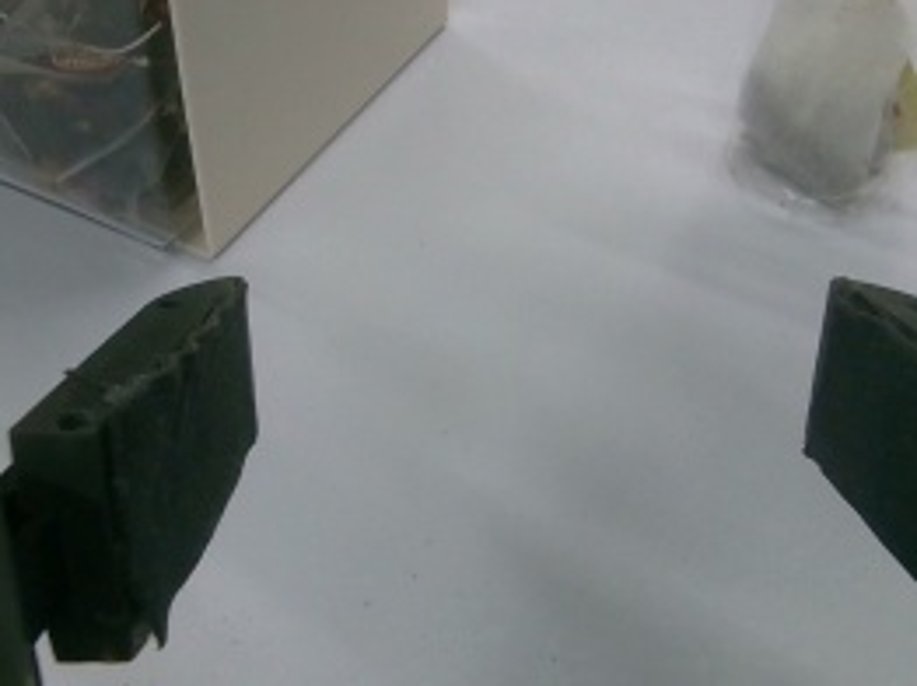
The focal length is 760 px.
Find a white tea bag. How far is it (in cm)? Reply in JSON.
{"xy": [824, 82], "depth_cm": 17.7}
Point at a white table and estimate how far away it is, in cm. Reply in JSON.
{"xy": [509, 302], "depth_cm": 19.1}
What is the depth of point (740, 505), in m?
0.157
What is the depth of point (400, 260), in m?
0.200
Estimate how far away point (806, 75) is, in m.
0.179
